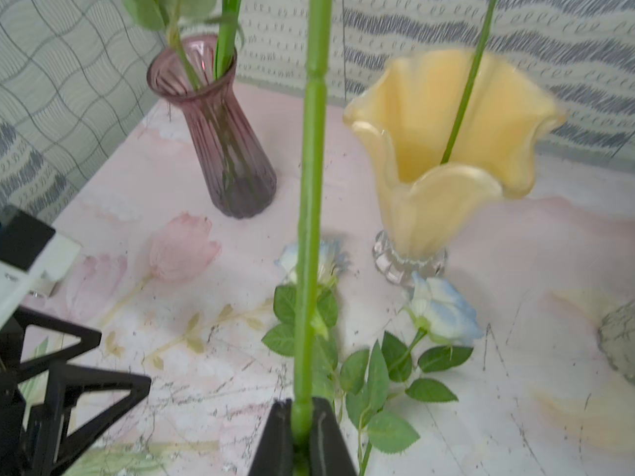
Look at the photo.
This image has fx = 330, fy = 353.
Input: Estimate the true distance between the spot at column 10, row 162 and the spot at column 464, row 313. Round it.
Output: 0.67 m
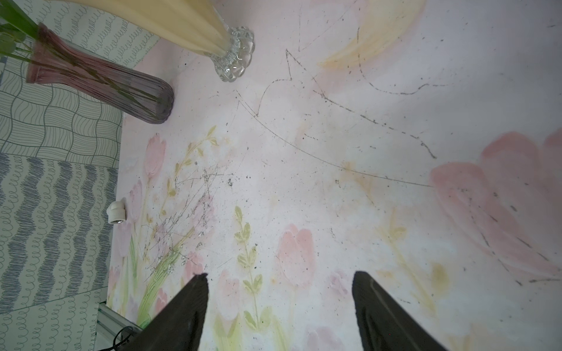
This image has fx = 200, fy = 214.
Input: Estimate the true distance between the small white fitting at column 117, row 212 and the spot at column 245, row 65. Round it.
Output: 0.52 m
